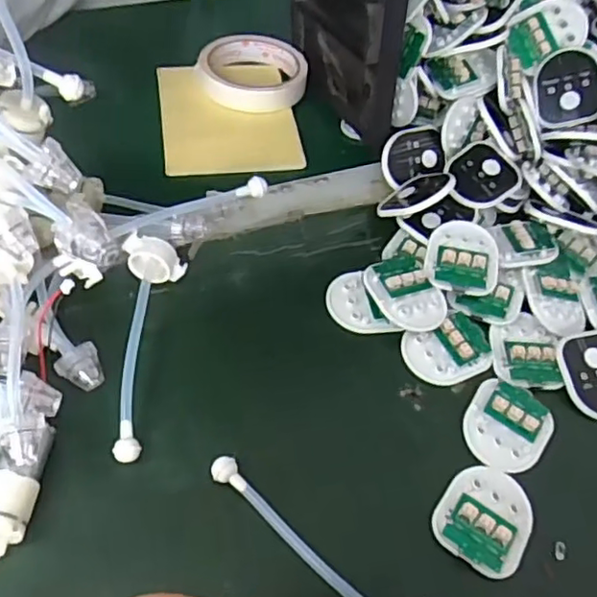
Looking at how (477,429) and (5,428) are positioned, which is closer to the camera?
(5,428)

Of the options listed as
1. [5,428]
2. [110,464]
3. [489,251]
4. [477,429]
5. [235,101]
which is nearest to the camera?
[5,428]

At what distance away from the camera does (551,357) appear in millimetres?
412

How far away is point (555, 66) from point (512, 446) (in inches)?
11.44

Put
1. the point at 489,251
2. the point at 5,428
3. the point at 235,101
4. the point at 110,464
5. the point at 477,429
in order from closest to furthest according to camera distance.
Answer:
the point at 5,428
the point at 110,464
the point at 477,429
the point at 489,251
the point at 235,101

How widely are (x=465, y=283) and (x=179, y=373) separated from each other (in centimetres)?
19.7

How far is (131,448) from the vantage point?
34.3 centimetres

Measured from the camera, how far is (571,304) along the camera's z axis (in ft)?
1.448

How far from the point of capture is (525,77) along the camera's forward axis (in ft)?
1.582

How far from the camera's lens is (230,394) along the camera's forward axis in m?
0.384

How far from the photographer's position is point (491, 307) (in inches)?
16.81

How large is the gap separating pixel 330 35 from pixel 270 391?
0.996ft

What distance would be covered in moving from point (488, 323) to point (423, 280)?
0.054 m

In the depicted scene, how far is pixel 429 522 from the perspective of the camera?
34.9 centimetres

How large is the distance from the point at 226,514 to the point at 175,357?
10.6 cm

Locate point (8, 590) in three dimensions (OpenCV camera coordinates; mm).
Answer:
(-141, 142, 303)

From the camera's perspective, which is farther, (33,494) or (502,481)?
(502,481)

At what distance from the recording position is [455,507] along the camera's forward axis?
351 mm

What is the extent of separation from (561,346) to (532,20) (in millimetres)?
252

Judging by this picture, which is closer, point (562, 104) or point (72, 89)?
point (72, 89)

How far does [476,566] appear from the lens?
33.5cm

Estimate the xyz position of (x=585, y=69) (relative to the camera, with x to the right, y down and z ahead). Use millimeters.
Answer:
(212, -169, 463)

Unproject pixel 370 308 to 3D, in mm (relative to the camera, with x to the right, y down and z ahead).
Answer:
(48, 7, 420)
